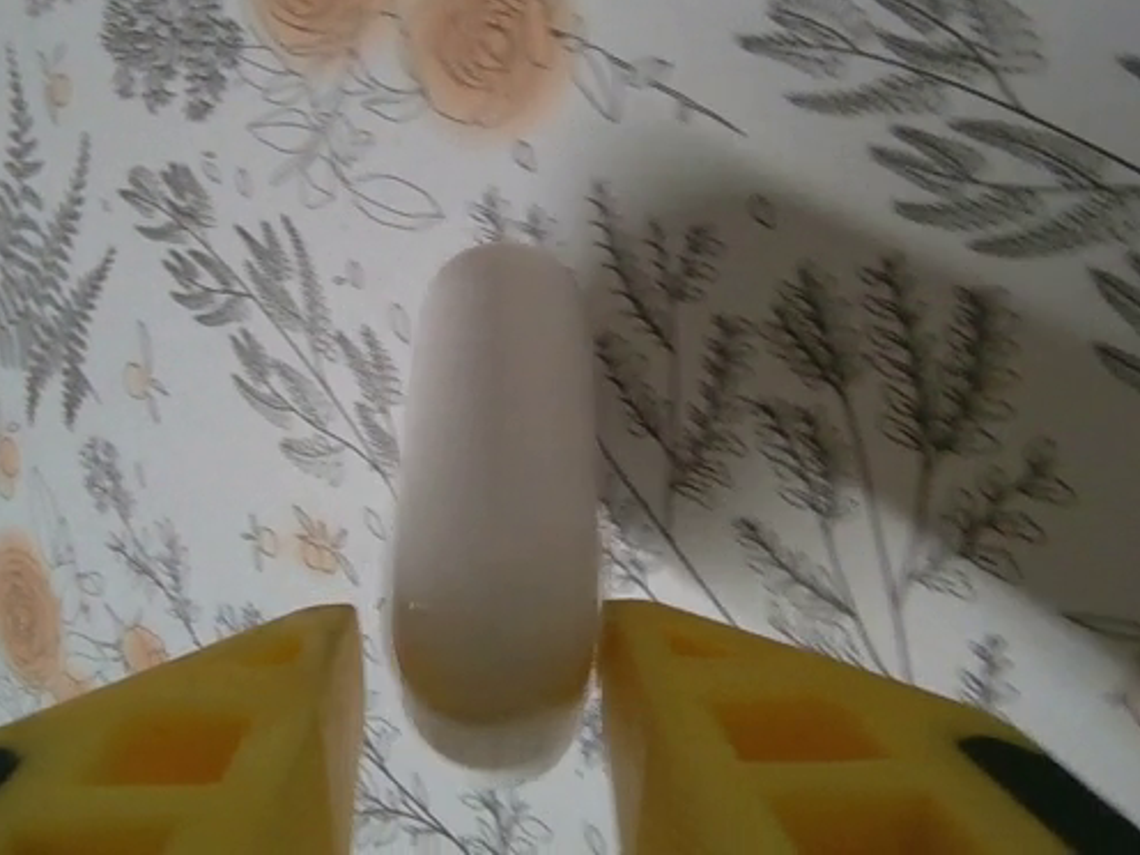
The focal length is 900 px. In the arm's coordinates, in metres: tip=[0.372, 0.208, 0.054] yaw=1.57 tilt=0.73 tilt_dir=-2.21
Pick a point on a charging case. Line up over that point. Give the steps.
Charging case: at (495, 488)
Where the gripper would land: (482, 644)
Offset right in the picture ≈ 0.001 m
Offset up in the picture ≈ 0.016 m
Picture right, in the arm's axes = (cos(yaw), sin(yaw)) = (cos(1.57), sin(1.57)) = (0.001, 1.000)
Picture up, in the arm's axes = (-sin(yaw), cos(yaw)) = (-1.000, 0.001)
Move = offset right × picture right + offset up × picture up = 0.001 × (0.001, 1.000) + 0.016 × (-1.000, 0.001) = (-0.016, 0.001) m
Goal = tip + move = (0.372, 0.208) + (-0.016, 0.001) = (0.356, 0.209) m
Distance to move = √((-0.016)² + 0.001²) = 0.016 m
Lined up already (within 0.02 m)? 0.016 < 0.02, so yes
